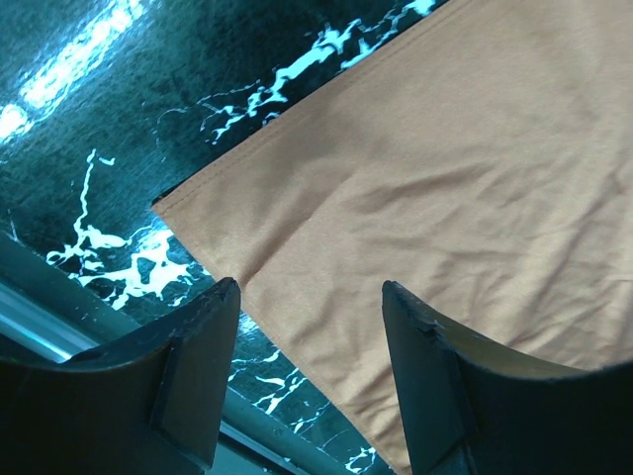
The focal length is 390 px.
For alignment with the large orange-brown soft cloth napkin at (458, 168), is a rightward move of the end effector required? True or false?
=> true
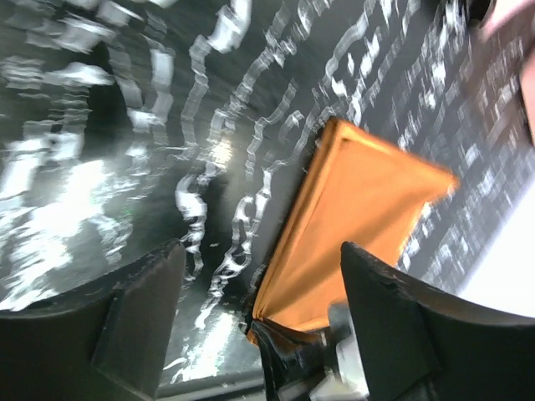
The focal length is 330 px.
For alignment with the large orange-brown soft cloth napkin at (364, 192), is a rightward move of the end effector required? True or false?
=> true
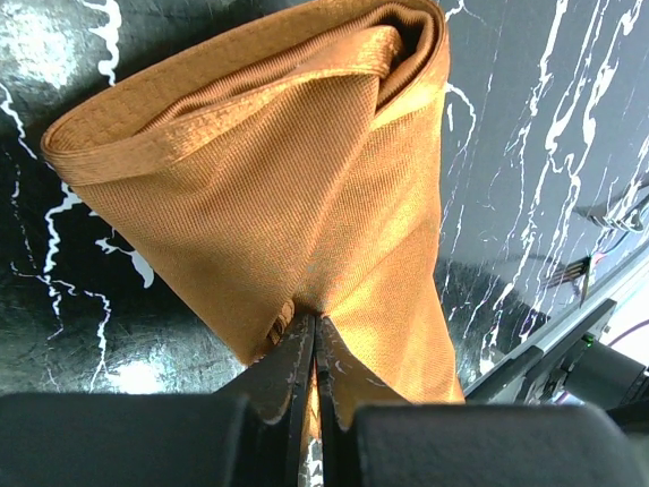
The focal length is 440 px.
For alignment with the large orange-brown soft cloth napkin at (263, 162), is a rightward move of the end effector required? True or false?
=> false
